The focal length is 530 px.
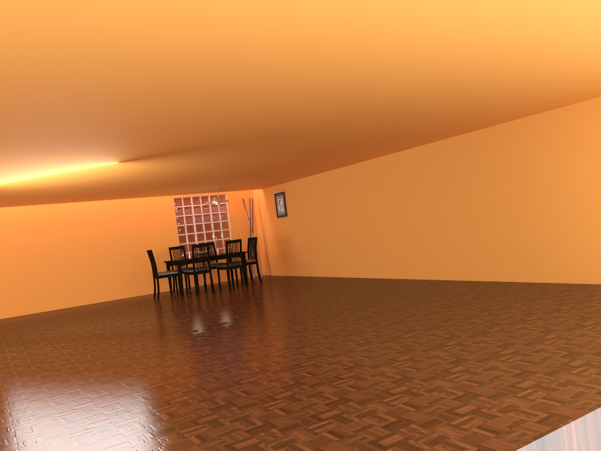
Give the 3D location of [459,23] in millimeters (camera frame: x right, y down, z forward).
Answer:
(739, -942, 2462)

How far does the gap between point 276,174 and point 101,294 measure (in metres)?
3.79

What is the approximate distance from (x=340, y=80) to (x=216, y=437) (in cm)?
210

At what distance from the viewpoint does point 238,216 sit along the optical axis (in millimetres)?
10568

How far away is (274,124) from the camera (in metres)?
4.25

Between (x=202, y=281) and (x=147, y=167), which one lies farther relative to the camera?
(x=202, y=281)

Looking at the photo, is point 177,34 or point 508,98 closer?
point 177,34

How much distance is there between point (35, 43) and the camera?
2110 mm

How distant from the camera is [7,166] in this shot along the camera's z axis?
470 centimetres

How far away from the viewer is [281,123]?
427cm

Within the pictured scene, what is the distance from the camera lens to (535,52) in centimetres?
310

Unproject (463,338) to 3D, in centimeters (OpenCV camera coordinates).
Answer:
(108, 75, 350)

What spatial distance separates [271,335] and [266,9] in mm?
2904

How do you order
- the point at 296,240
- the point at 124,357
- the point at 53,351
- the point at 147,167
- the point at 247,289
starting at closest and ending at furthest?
the point at 124,357 < the point at 53,351 < the point at 147,167 < the point at 247,289 < the point at 296,240

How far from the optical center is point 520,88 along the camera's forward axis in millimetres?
4024

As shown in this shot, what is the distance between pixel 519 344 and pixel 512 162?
2937mm

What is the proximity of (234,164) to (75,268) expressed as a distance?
4207mm

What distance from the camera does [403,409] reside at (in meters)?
2.34

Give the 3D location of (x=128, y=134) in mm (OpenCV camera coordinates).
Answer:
(-1306, -688, 4002)

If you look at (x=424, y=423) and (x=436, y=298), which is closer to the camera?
(x=424, y=423)

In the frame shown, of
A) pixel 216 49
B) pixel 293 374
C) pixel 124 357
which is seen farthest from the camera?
pixel 124 357

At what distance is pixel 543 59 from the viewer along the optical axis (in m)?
3.28

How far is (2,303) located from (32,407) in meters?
6.12
